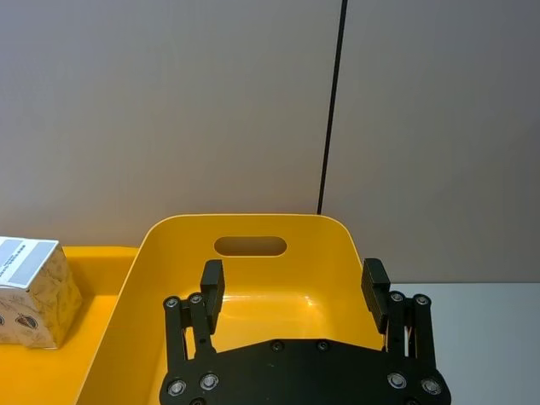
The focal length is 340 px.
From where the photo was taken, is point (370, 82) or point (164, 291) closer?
point (370, 82)

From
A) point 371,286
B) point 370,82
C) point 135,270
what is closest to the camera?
point 371,286

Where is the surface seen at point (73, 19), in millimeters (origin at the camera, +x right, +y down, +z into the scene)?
(-146, -137, 249)

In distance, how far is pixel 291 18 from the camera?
0.249 meters

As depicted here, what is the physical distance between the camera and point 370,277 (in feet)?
0.521

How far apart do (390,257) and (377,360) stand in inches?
12.50

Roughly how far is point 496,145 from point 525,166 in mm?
45

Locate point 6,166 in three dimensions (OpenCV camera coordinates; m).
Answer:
(-0.257, -0.035, 0.326)

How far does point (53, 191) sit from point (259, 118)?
9.01 inches

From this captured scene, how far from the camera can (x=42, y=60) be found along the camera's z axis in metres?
0.267

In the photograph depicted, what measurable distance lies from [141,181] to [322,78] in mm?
200

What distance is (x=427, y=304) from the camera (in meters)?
0.142

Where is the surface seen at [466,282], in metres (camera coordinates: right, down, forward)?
(0.261, 0.107, 0.440)

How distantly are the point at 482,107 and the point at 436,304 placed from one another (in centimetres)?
24.5

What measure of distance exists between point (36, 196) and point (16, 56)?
0.474 feet

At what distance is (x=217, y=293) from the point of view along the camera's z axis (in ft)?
0.506

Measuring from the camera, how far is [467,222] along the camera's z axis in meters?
0.374

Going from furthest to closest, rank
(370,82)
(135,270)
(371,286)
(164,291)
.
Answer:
(164,291), (135,270), (370,82), (371,286)

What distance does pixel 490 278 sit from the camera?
1.428ft

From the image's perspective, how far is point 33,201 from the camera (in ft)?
1.157

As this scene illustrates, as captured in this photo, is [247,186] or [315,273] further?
[315,273]

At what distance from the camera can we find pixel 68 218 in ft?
1.202

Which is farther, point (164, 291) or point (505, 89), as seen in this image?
point (164, 291)
